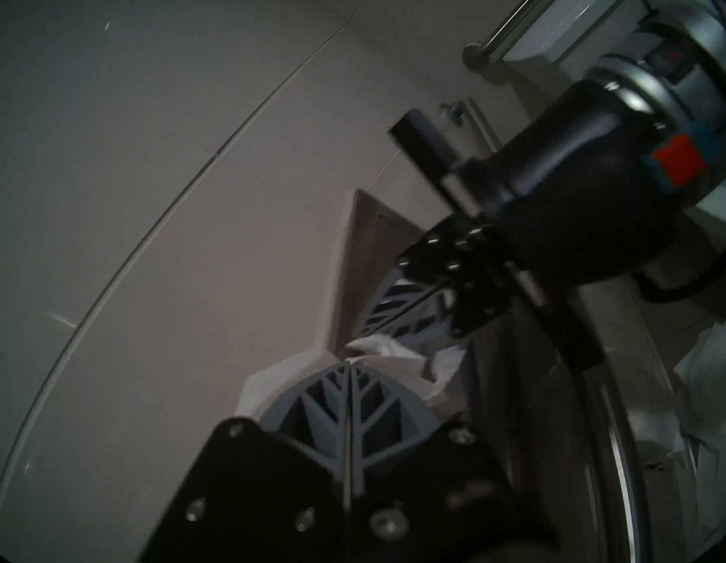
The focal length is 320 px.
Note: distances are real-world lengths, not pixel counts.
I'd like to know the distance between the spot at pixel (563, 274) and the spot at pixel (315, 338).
0.144 metres
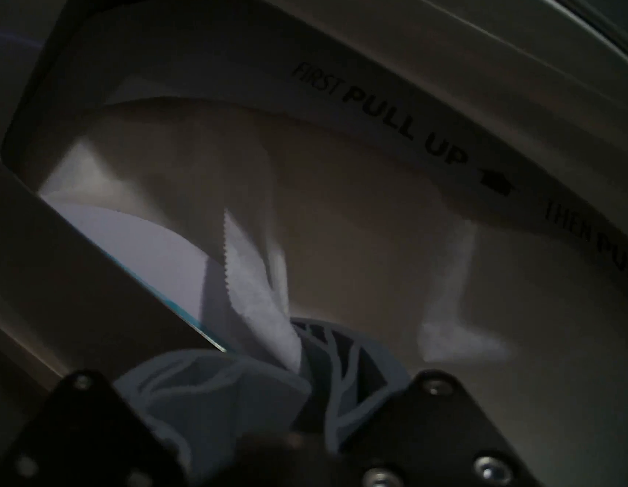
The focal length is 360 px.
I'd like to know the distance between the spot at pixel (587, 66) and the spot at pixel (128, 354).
0.131 metres
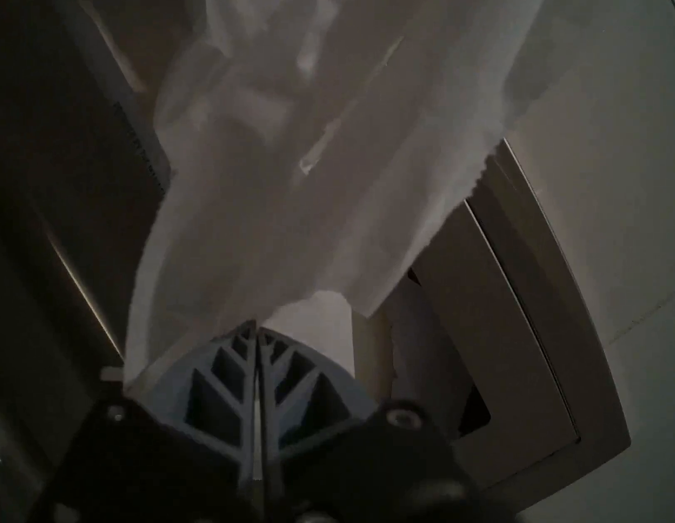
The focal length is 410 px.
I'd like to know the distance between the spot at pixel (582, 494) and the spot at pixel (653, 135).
0.186 metres
